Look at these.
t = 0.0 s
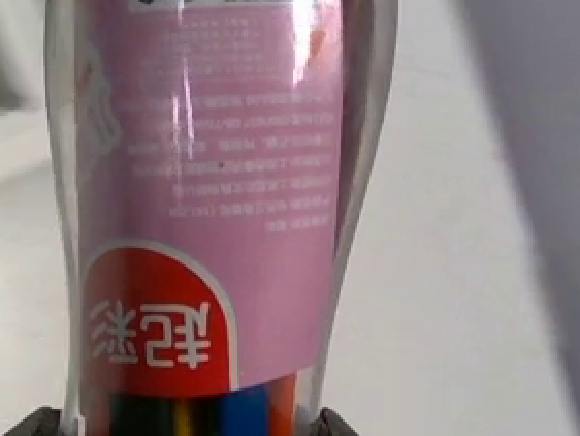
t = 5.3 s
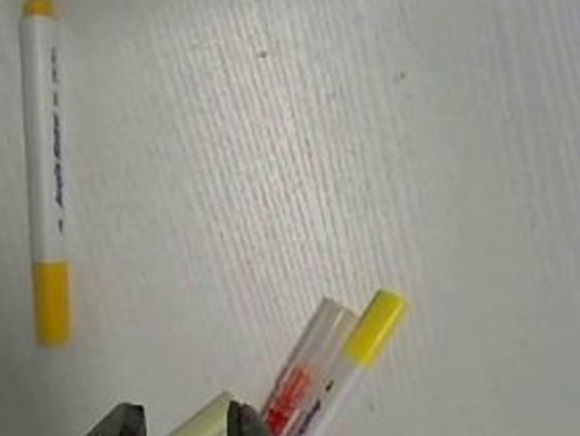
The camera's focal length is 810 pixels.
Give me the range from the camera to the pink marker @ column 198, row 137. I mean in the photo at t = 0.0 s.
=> roughly 10.1 cm
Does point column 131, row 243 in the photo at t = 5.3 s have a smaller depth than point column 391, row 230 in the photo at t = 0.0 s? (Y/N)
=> Y
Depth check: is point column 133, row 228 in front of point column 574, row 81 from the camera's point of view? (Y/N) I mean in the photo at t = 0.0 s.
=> Y
